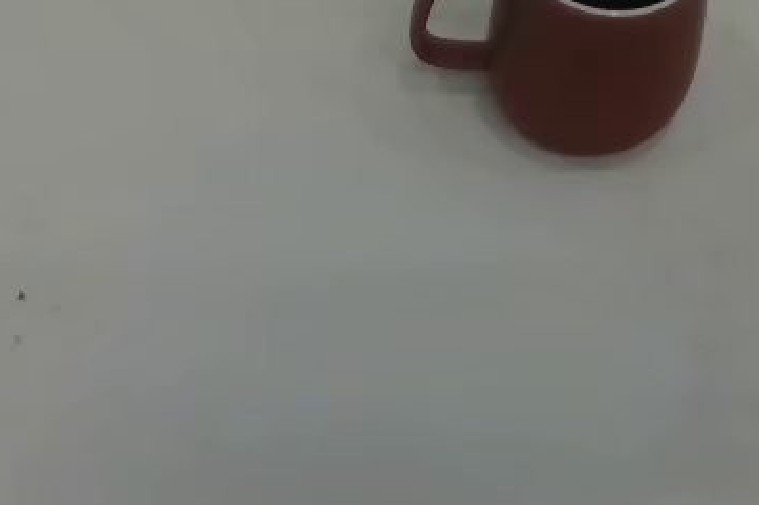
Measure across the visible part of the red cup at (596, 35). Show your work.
Real size ≈ 13.1 cm
Endpoints: (411, 35), (701, 35)
Apparent size = 701 - 411 = 290 px
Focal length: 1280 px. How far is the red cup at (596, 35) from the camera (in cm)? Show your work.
Distance from the camera = focal length × real size / apparent size = 1280 × 13.1 / 290 = 57.8 cm
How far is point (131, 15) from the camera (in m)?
0.606
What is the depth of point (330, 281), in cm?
54.5
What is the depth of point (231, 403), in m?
0.517
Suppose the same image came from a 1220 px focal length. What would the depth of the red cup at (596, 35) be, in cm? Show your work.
Distance from the camera = focal length × real size / apparent size = 1220 × 13.1 / 290 = 55.1 cm
